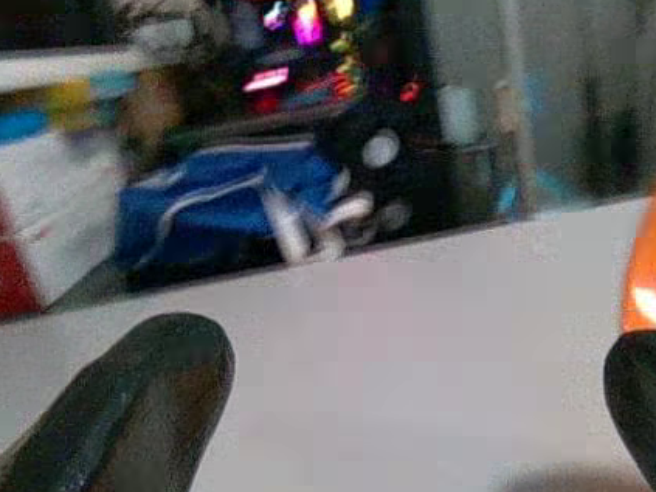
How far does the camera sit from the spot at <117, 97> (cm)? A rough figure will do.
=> 100 cm
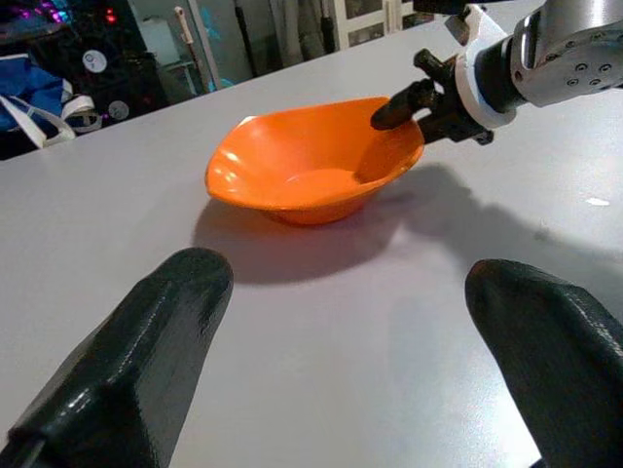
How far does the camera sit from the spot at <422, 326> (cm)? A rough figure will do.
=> 23 cm
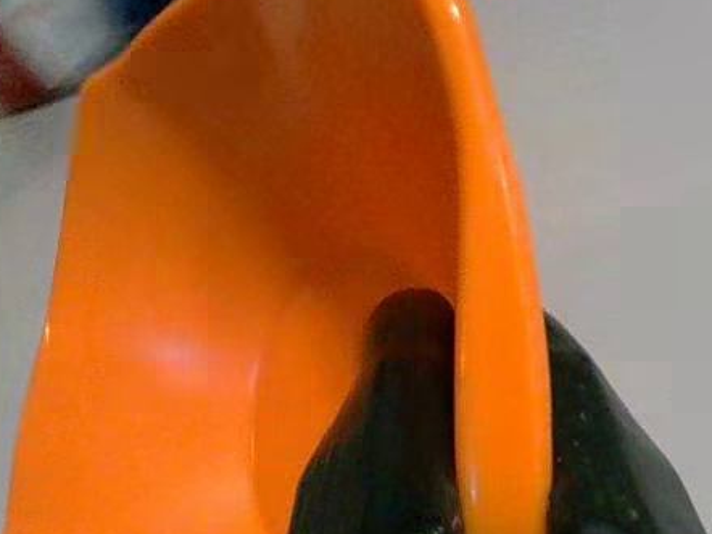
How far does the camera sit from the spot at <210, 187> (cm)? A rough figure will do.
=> 15 cm
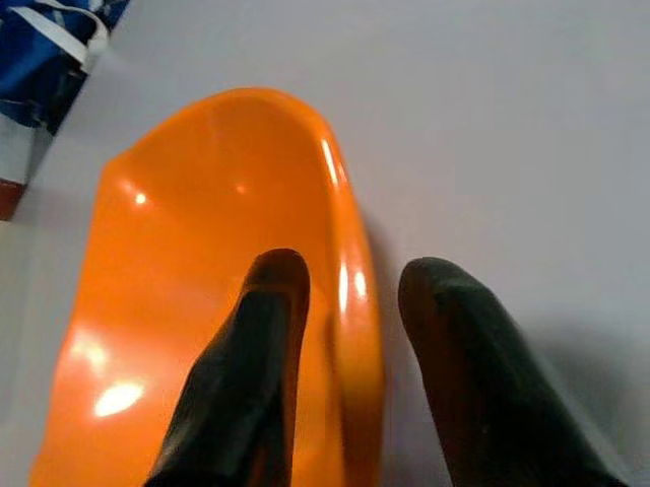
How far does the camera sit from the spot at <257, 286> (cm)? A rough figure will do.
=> 8 cm
